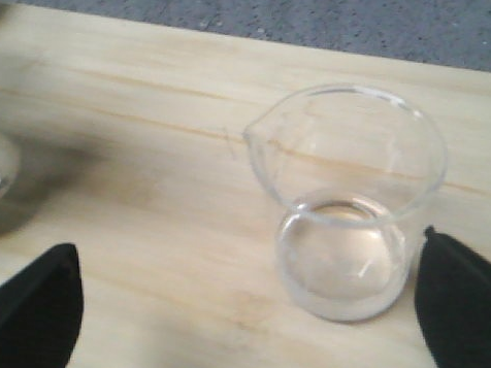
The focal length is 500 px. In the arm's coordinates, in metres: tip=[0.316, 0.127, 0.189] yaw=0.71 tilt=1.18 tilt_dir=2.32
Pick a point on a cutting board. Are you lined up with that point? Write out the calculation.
Cutting board: pixel (127, 114)
Going straight down, the gripper lands at: (274, 364)
Gap right in the picture ≈ -0.061 m
Gap up in the picture ≈ 0.115 m
Picture right, in the arm's axes = (cos(yaw), sin(yaw)) = (cos(0.71), sin(0.71)) = (0.758, 0.652)
Picture up, in the arm's axes = (-sin(yaw), cos(yaw)) = (-0.652, 0.758)
Move = gap right × picture right + gap up × picture up = -0.061 × (0.758, 0.652) + 0.115 × (-0.652, 0.758) = (-0.121, 0.047) m
New position = tip + move = (0.316, 0.127) + (-0.121, 0.047) = (0.195, 0.174) m
Length of the move = √((-0.121)² + 0.047²) = 0.130 m
Lined up (within 0.02 m)? 0.130 ≥ 0.02, so no
